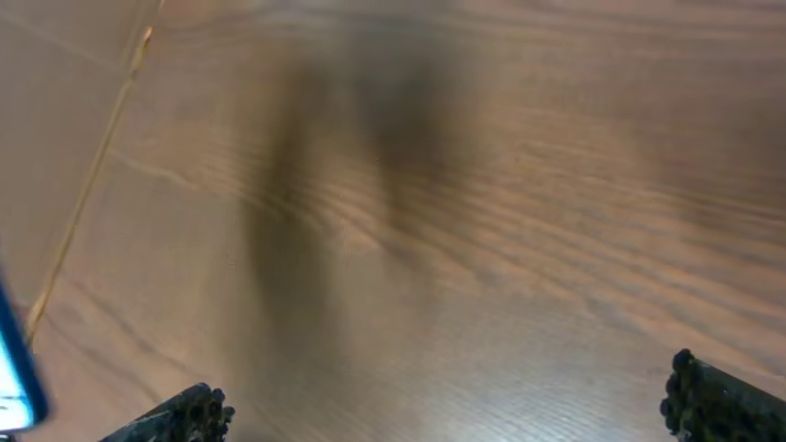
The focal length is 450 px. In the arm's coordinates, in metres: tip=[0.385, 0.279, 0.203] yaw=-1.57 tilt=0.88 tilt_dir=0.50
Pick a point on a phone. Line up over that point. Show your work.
Phone: at (18, 399)
Where the gripper would land: (601, 399)
Gap right in the picture ≈ -0.158 m
Gap up in the picture ≈ -0.001 m
Picture right, in the arm's axes = (cos(yaw), sin(yaw)) = (cos(-1.57), sin(-1.57)) = (0.001, -1.000)
Picture up, in the arm's axes = (-sin(yaw), cos(yaw)) = (1.000, 0.001)
Move = gap right × picture right + gap up × picture up = -0.158 × (0.001, -1.000) + (-0.001) × (1.000, 0.001) = (-0.001, 0.158) m
New position = tip + move = (0.385, 0.279) + (-0.001, 0.158) = (0.384, 0.437) m
Length of the move = √((-0.001)² + 0.158²) = 0.158 m
Lined up already (within 0.02 m)? 0.158 ≥ 0.02, so no
